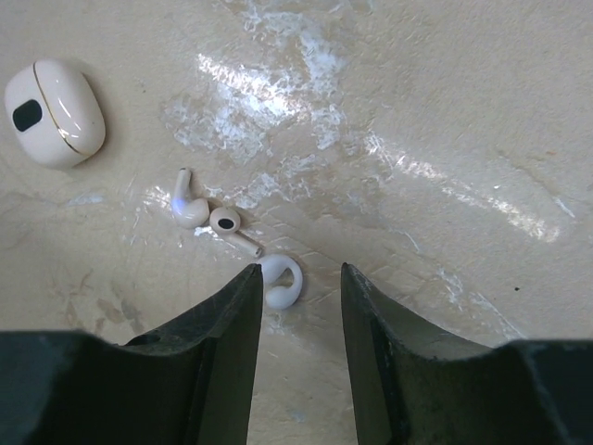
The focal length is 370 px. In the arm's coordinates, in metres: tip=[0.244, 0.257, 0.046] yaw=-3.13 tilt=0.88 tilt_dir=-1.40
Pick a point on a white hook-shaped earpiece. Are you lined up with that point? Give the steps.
White hook-shaped earpiece: at (295, 277)
Going straight down, the gripper lands at: (315, 262)
Error right in the picture: about -0.010 m
Error up in the picture: about -0.008 m
Picture right, in the arm's axes = (cos(yaw), sin(yaw)) = (cos(-3.13), sin(-3.13)) = (-1.000, -0.012)
Picture up, in the arm's axes = (-sin(yaw), cos(yaw)) = (0.012, -1.000)
Move = error right * picture right + error up * picture up = -0.010 * (-1.000, -0.012) + (-0.008) * (0.012, -1.000) = (0.010, 0.008) m
Goal = tip + move = (0.244, 0.257) + (0.010, 0.008) = (0.254, 0.265) m
Distance to move = sqrt(0.010^2 + 0.008^2) = 0.013 m
Lined up (within 0.02 m)? 0.013 < 0.02, so yes
